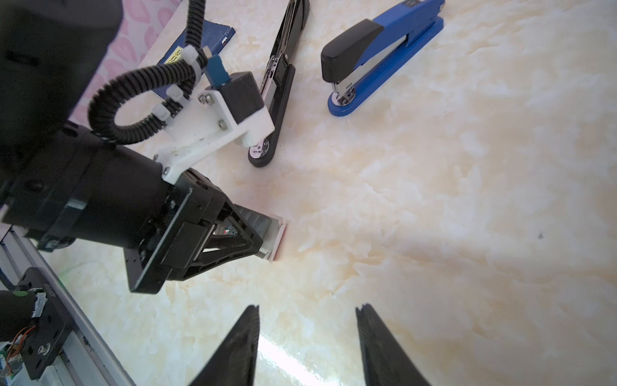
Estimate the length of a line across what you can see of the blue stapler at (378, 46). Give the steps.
Actual size ~ 6.8 cm
Edge pixels: (357, 23), (399, 68)
Size in the image = sqrt((399 - 357)**2 + (68 - 23)**2) = 62 px
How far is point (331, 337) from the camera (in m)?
0.18
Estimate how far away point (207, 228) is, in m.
0.14
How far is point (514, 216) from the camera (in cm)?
16.1
